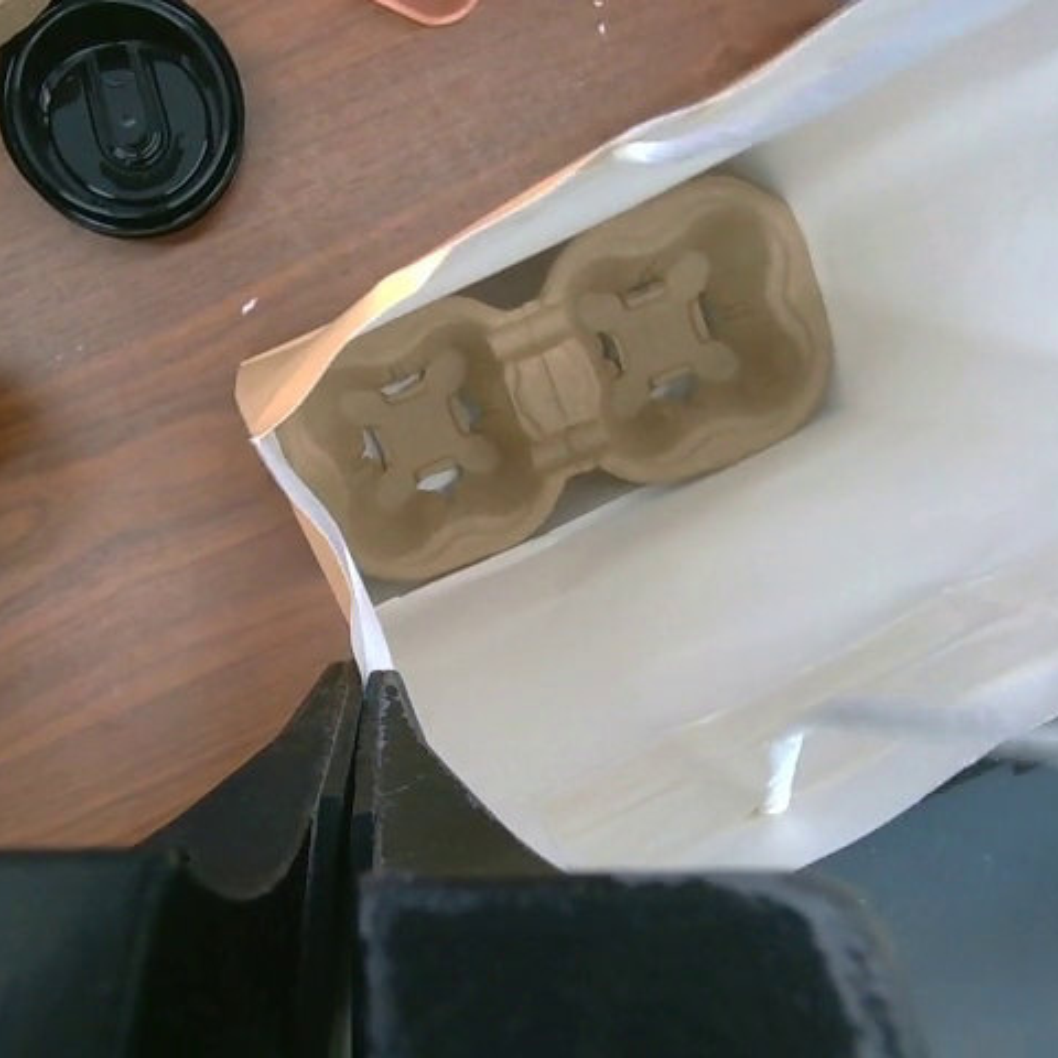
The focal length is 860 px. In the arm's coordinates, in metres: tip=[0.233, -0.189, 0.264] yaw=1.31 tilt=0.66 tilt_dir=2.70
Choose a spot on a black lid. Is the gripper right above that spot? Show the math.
Black lid: pixel (117, 89)
Spot straight below the gripper: (313, 482)
Offset right in the image ≈ -0.074 m
Offset up in the image ≈ 0.157 m
Image right, in the arm's axes = (cos(yaw), sin(yaw)) = (cos(1.31), sin(1.31)) = (0.258, 0.966)
Image up, in the arm's axes = (-sin(yaw), cos(yaw)) = (-0.966, 0.258)
Move = offset right × image right + offset up × image up = -0.074 × (0.258, 0.966) + 0.157 × (-0.966, 0.258) = (-0.171, -0.031) m
New position = tip + move = (0.233, -0.189) + (-0.171, -0.031) = (0.062, -0.220) m
Distance to move = √((-0.171)² + (-0.031)²) = 0.174 m
Lined up (within 0.02 m)? 0.174 ≥ 0.02, so no
